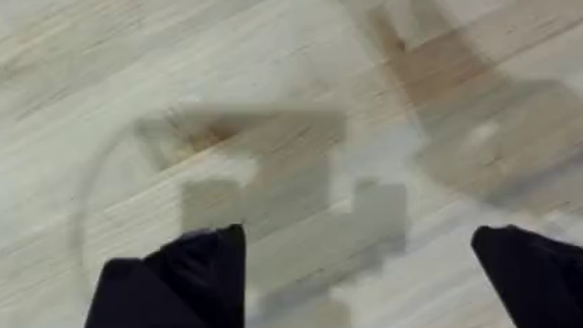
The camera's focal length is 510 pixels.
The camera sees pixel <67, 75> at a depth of sixteen inches.
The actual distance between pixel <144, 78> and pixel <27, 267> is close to seven inches.
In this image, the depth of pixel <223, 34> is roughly seventeen inches.
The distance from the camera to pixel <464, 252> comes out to eighteen inches.
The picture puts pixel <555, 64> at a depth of nineteen inches.
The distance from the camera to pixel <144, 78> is seventeen inches.
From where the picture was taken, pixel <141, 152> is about seventeen inches away.
